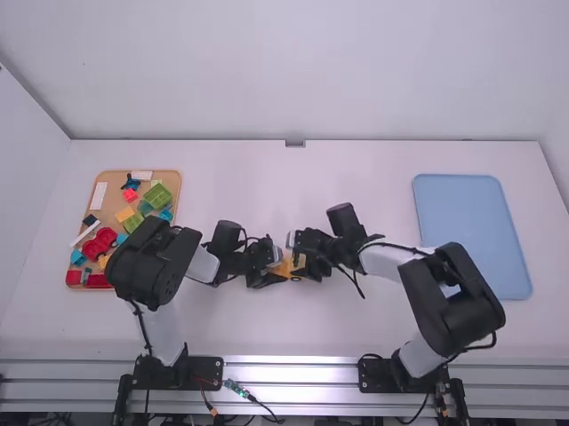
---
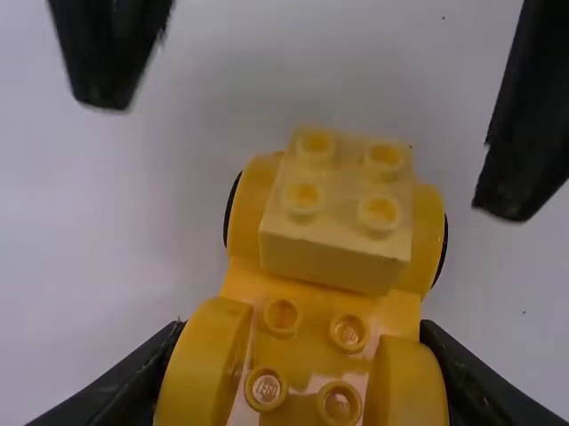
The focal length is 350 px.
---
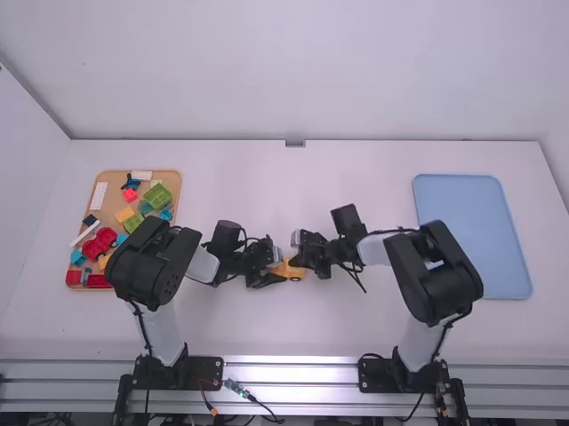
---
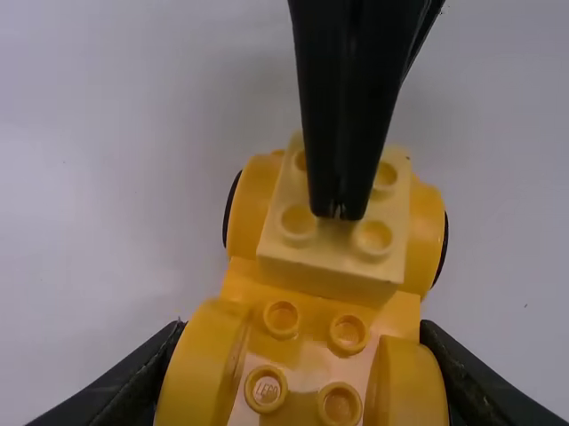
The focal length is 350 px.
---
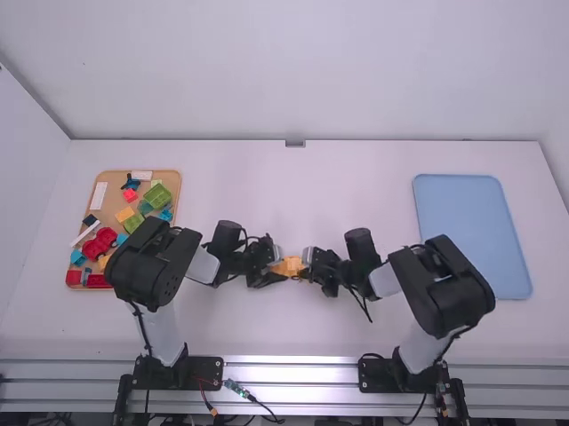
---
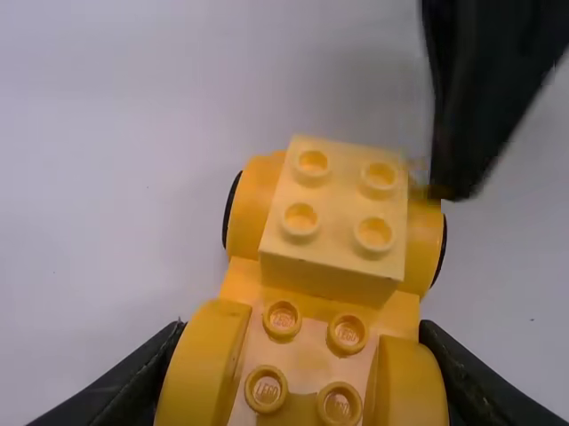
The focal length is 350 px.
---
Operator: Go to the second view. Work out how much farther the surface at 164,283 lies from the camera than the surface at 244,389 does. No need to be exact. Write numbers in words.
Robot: three centimetres
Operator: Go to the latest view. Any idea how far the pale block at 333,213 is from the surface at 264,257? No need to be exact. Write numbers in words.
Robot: two centimetres
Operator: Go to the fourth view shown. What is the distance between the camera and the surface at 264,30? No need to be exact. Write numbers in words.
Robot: eighteen centimetres
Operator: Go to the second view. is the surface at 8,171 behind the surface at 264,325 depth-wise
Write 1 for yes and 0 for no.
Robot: 1
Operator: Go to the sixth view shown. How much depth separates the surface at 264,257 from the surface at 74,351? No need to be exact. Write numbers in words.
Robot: two centimetres
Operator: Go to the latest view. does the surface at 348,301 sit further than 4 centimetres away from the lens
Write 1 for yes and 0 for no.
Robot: 1
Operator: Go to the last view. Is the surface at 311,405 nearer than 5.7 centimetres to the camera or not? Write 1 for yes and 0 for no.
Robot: 0
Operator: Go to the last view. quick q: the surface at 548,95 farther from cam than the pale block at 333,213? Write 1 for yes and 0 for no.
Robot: 1
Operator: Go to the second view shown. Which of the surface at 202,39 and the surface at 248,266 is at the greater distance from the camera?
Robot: the surface at 202,39
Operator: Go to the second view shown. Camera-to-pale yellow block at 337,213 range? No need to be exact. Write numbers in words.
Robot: seven centimetres
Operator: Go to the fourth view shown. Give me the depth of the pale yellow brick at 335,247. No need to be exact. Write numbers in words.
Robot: seven centimetres
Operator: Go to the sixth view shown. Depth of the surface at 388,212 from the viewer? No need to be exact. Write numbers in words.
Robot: eight centimetres
